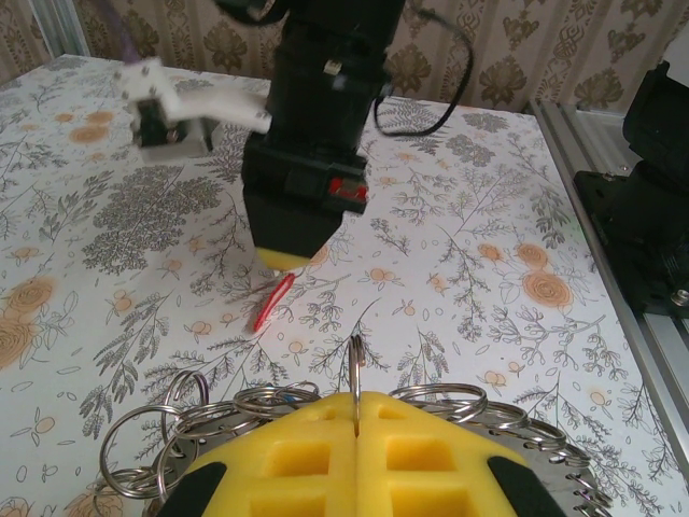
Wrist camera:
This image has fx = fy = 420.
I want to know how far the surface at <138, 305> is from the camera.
30.1 cm
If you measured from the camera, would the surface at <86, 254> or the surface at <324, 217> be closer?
The surface at <324, 217>
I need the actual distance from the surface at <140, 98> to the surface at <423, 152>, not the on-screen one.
34.6 cm
